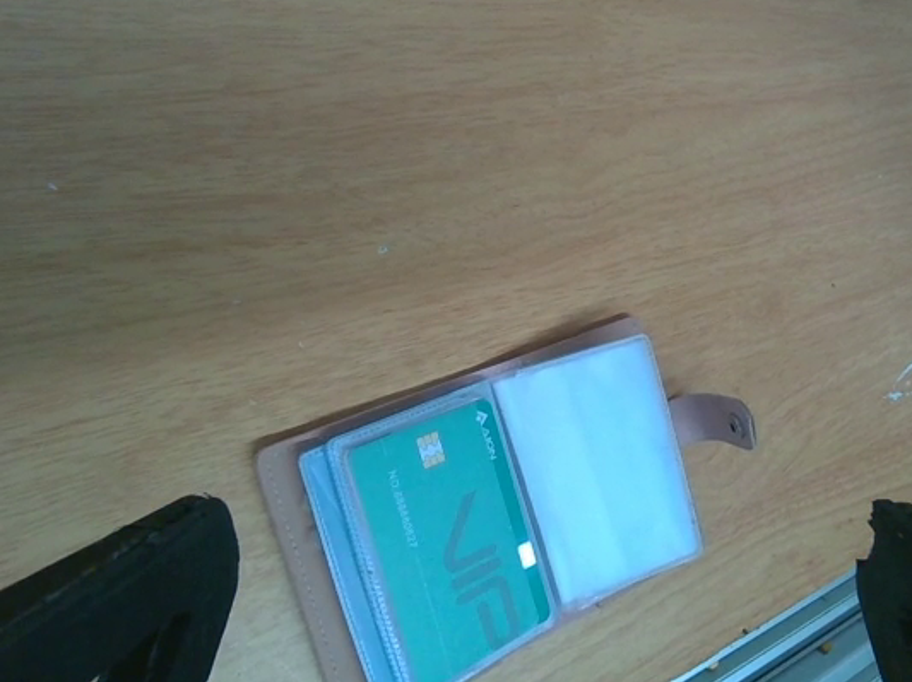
[INFO] length of the teal card near (457,561) (centimeters): 8.6
[INFO] the card holder near (579,510) depth value (centimeters): 25.6
[INFO] gripper opening for the teal card near (457,561) (centimeters): 5.4
